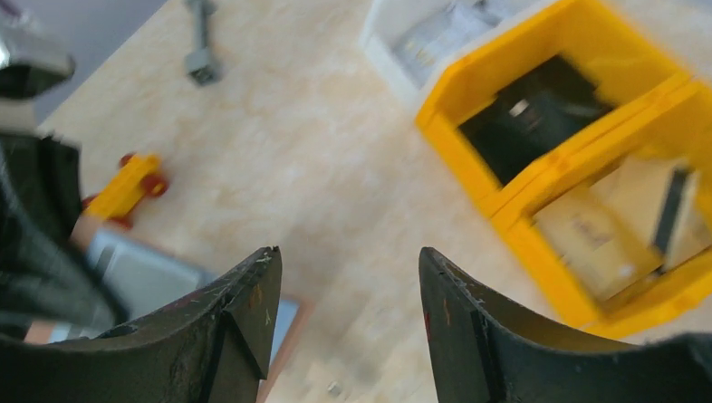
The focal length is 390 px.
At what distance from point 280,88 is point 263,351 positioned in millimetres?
403

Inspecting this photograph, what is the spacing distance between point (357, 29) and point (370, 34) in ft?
0.247

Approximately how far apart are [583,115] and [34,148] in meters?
0.425

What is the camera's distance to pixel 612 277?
1.009ft

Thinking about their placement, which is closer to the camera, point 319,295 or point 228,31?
point 319,295

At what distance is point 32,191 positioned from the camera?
0.219 metres

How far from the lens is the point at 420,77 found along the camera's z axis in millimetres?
417

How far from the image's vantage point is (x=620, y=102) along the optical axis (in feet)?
1.165

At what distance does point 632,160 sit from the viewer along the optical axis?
1.090 feet

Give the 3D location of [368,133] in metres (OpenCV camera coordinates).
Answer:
(0.013, -0.073, 0.424)

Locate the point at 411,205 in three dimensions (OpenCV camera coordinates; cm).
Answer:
(5.5, 0.4, 38.6)

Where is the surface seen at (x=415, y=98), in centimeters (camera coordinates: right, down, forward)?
(5.7, -9.9, 37.5)

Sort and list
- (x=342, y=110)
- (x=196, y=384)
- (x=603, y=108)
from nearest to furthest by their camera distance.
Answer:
(x=196, y=384)
(x=603, y=108)
(x=342, y=110)

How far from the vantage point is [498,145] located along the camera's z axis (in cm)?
37.4

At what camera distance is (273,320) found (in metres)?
0.133

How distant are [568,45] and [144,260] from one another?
0.406 metres

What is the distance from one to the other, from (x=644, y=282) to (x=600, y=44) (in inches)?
8.09

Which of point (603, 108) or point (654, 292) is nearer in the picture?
point (654, 292)

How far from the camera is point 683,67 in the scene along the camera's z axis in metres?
0.291

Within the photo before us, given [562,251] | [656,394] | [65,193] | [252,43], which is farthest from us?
[252,43]

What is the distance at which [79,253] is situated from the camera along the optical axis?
23.4 centimetres

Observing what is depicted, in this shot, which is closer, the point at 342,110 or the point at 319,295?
the point at 319,295

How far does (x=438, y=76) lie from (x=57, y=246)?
0.305 m
